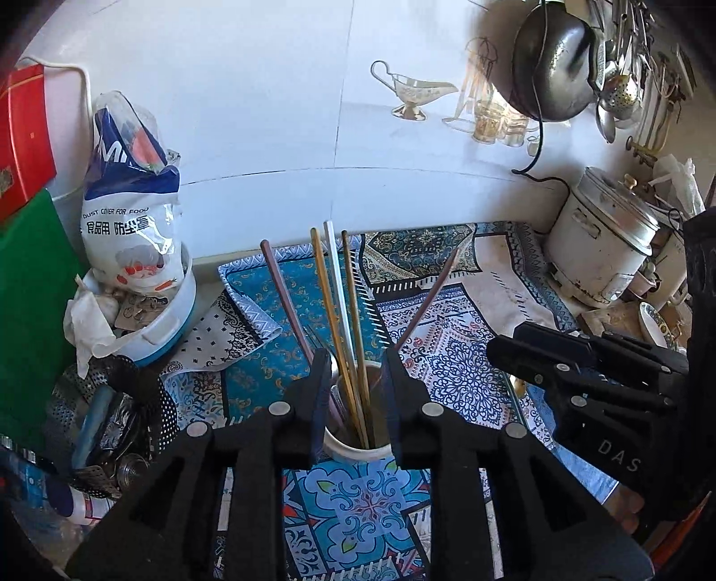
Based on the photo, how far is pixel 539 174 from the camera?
46.0 centimetres

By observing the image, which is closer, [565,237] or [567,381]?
[567,381]

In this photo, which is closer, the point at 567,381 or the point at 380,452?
the point at 567,381

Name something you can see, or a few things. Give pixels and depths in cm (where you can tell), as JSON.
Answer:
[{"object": "rice cooker", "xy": [599, 242]}, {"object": "white tub", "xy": [170, 330], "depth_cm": 24.5}, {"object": "cup", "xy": [357, 453], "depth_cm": 19.0}, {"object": "bag", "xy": [129, 191]}, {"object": "patterned cloth", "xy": [452, 357], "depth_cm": 37.2}]

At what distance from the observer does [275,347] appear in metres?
0.350

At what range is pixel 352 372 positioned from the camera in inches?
9.30

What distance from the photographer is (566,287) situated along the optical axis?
1.642 feet

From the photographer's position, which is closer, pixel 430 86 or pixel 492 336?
pixel 430 86

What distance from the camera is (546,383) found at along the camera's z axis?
95 mm

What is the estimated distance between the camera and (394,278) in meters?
0.471

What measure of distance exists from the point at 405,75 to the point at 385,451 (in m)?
0.421

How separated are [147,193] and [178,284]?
11.6 cm

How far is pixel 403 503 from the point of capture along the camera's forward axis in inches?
8.99

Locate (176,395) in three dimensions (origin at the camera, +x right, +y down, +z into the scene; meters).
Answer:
(-0.229, 0.135, 0.271)

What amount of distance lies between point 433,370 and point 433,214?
0.894 ft

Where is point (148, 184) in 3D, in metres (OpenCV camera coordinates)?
(-0.200, -0.098, 0.192)

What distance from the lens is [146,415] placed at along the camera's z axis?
20.6 cm

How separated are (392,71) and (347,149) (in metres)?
0.129
